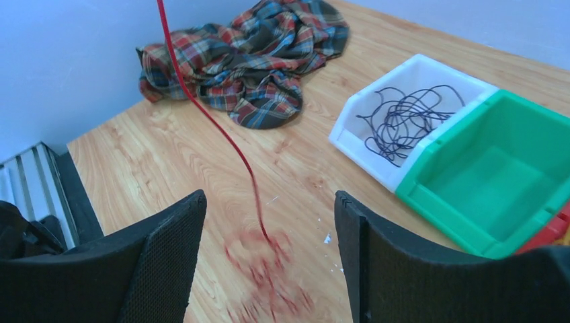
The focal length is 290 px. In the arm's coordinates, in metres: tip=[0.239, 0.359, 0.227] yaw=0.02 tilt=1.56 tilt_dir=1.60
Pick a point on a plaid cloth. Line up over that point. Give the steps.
Plaid cloth: at (246, 60)
Where the gripper would land: (306, 304)
Error right in the picture ≈ -0.081 m
Error up in the picture ≈ 0.374 m
Picture right, in the arm's axes = (cos(yaw), sin(yaw)) = (cos(0.02), sin(0.02)) = (1.000, 0.020)
Picture up, in the arm's axes = (-sin(yaw), cos(yaw)) = (-0.020, 1.000)
Move = error right × picture right + error up × picture up = -0.081 × (1.000, 0.020) + 0.374 × (-0.020, 1.000) = (-0.088, 0.372) m
Target = tip + move = (0.239, 0.359) + (-0.088, 0.372) = (0.151, 0.731) m
Distance to move = √((-0.088)² + 0.372²) = 0.382 m
Lined up before moving (within 0.02 m)? 0.382 ≥ 0.02, so no
